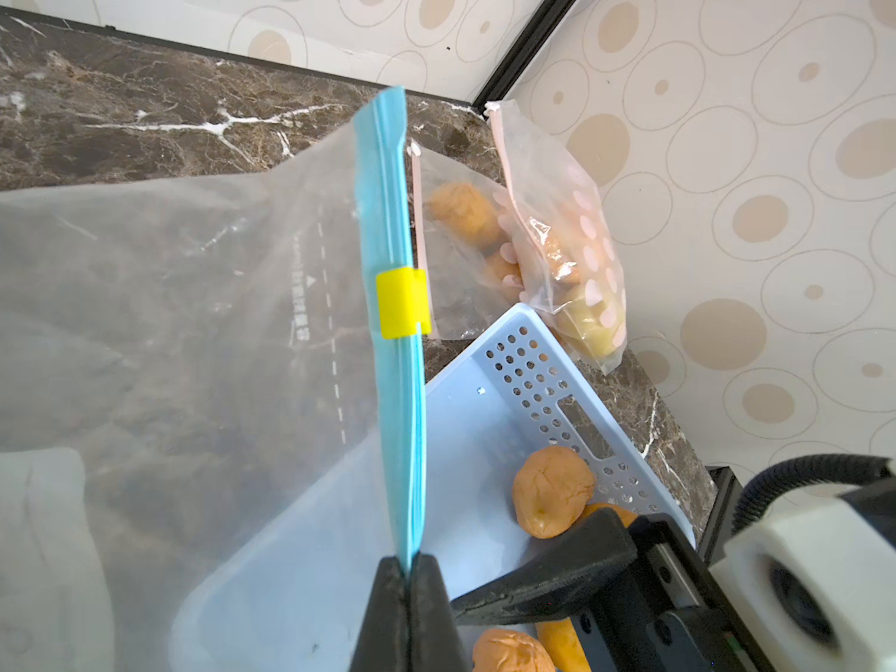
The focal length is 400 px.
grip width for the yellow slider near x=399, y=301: 1.2 cm
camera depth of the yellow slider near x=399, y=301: 9.1 cm
